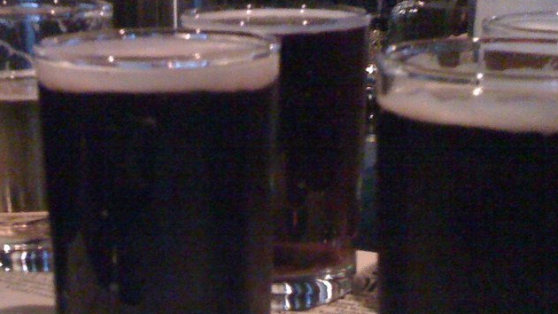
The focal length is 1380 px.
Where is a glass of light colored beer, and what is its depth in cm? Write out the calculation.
Position in the image: (15, 119)
Opposite edges: (10, 269), (20, 2)
Apparent span = sqrt((20 - 10)^2 + (269 - 2)^2) = 267 px
Actual span ≈ 9.4 cm
Depth = focal length * actual span / apparent span = 1380 * 9.4 / 267 = 48.6 cm
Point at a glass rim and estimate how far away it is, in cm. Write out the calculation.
Position in the image: (157, 62)
Opposite edges: (34, 51), (278, 47)
Apparent span = sqrt((278 - 34)^2 + (51 - 47)^2) = 244 px
Actual span ≈ 6.2 cm
Depth = focal length * actual span / apparent span = 1380 * 6.2 / 244 = 35.1 cm
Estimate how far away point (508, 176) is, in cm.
30.4
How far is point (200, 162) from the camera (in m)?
0.341
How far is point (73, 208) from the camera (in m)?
0.351
